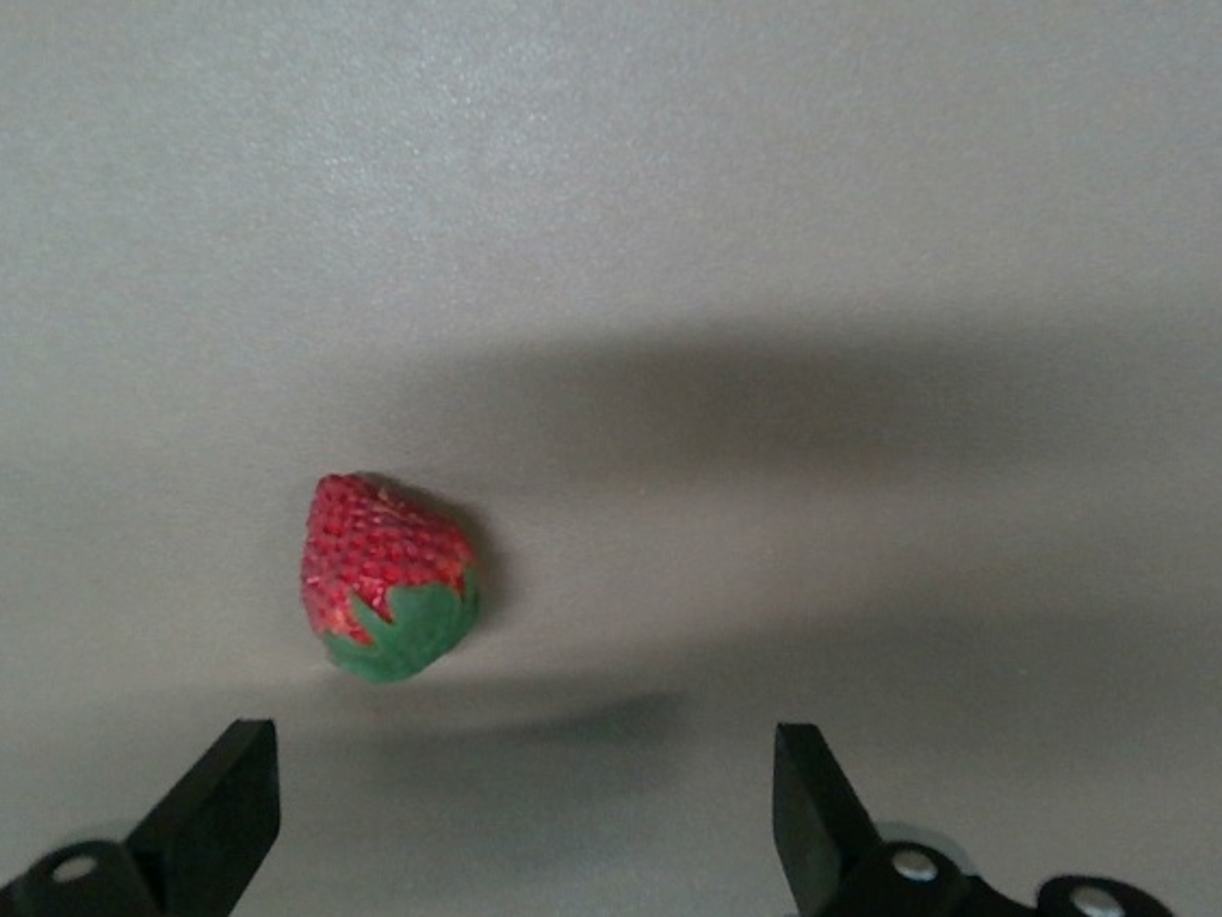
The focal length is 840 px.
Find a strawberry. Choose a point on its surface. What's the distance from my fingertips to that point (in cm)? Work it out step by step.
Where the fingertips would meet: at (528, 741), depth ≈ 16.4 cm
Strawberry: at (388, 588), depth ≈ 14.4 cm
Forward = object depth - fingertip depth = 14.4 - 16.4 = -2.0 cm
Right of the fingertips ≈ -2.3 cm
Down from the fingertips ≈ -3.4 cm
Total distance = √(forward² + right² + down²) = √((-2.0)² + (-2.3)² + (-3.4)²) = 4.6 cm
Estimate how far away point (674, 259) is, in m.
0.152
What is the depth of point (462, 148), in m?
0.151
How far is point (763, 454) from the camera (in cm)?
15.9
